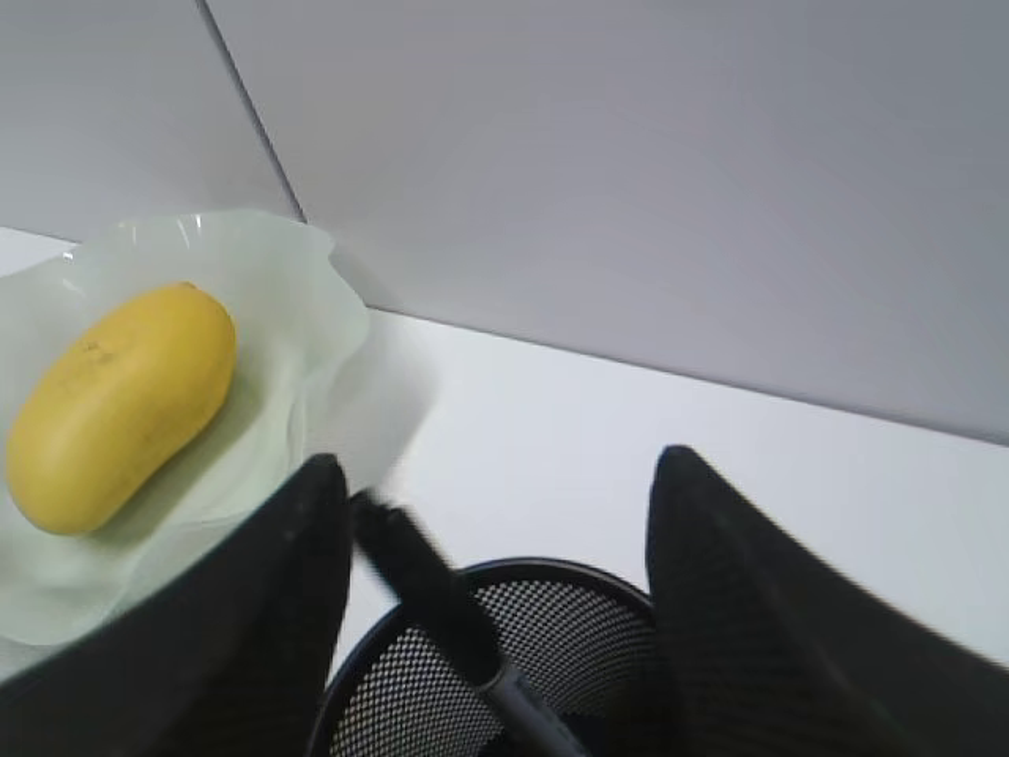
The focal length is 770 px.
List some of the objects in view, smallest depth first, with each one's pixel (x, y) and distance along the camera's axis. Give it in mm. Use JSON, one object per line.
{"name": "black mesh pen holder", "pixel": [582, 637], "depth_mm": 189}
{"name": "yellow mango", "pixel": [144, 380], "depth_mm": 310}
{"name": "translucent white bowl", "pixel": [298, 322], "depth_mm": 360}

